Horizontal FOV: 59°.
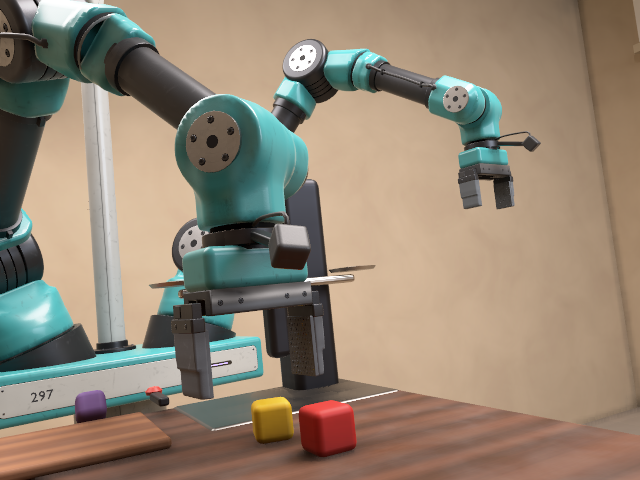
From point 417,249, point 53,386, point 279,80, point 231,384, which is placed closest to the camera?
point 53,386

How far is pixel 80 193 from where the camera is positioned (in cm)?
209.0

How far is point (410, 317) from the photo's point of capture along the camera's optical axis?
106.82 inches

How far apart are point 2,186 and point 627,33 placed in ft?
11.846

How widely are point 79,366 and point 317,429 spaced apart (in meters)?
0.650

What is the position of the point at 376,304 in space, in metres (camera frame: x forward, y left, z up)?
(2.632, -0.265, -0.303)

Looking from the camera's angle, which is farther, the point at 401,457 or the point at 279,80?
the point at 279,80

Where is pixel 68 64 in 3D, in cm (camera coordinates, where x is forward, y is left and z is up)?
(61.2, 27.4, 19.1)

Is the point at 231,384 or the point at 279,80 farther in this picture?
the point at 279,80

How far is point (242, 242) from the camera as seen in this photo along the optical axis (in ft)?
1.458

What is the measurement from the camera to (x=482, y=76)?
314.6cm

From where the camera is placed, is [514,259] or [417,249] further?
[514,259]

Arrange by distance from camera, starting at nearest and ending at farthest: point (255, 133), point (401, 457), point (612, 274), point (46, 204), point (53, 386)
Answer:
point (401, 457) < point (255, 133) < point (53, 386) < point (46, 204) < point (612, 274)

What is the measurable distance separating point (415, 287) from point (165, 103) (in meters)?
2.300

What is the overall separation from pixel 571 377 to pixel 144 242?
8.049ft

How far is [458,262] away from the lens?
9.501ft

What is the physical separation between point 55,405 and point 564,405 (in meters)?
2.932

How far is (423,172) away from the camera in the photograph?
9.393 ft

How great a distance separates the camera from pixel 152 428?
515 mm

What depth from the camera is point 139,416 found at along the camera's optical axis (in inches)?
22.75

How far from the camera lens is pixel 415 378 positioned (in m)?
2.682

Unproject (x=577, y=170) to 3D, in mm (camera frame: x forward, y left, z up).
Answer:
(3424, -1572, 424)

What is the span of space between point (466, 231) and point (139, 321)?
170.6cm
